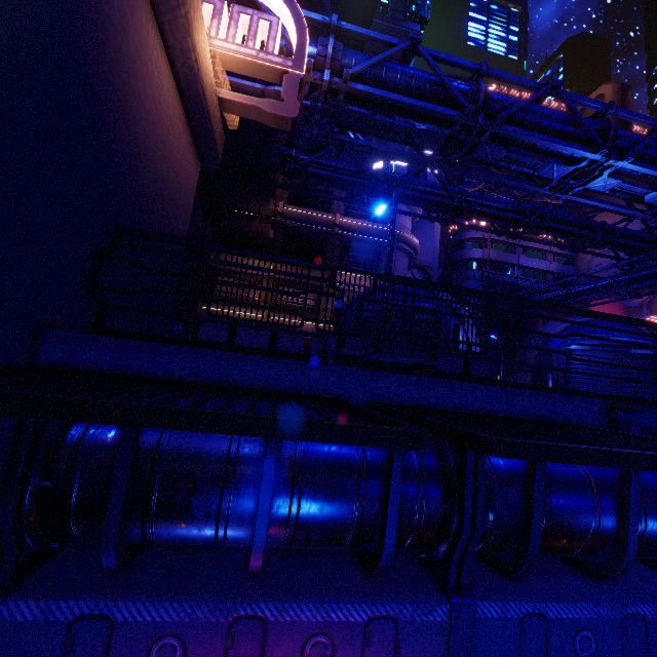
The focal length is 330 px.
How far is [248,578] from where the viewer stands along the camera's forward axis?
12.7ft

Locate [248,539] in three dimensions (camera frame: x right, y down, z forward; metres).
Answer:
(-0.95, 2.51, 3.91)

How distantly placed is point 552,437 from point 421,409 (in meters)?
1.58

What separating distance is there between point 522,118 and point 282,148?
37.0 ft

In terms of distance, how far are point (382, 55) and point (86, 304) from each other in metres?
10.7

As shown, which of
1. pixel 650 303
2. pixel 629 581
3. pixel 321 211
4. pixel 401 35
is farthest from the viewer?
pixel 401 35

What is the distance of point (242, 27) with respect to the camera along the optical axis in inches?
324

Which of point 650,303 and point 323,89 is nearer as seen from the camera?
point 323,89

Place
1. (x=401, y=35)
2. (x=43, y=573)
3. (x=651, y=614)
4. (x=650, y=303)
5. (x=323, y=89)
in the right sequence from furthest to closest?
(x=401, y=35), (x=650, y=303), (x=323, y=89), (x=651, y=614), (x=43, y=573)

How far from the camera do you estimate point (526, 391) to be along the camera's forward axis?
4242mm

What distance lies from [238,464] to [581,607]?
4.75 metres

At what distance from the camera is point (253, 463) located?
3.88 m

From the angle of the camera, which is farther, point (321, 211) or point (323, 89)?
point (321, 211)

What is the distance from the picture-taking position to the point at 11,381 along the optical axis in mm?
2061

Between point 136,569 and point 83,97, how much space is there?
5254 millimetres

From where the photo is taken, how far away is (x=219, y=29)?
7750 millimetres

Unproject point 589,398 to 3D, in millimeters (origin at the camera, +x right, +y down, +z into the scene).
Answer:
(3507, 944, 4410)

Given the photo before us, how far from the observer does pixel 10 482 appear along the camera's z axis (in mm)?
3143

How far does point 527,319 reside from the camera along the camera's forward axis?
122 feet

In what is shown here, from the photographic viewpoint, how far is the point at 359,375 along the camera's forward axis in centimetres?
386

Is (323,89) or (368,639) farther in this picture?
(323,89)

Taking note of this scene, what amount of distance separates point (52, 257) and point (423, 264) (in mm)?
39572

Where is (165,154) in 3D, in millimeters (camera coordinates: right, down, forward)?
(-2898, -3099, 5852)
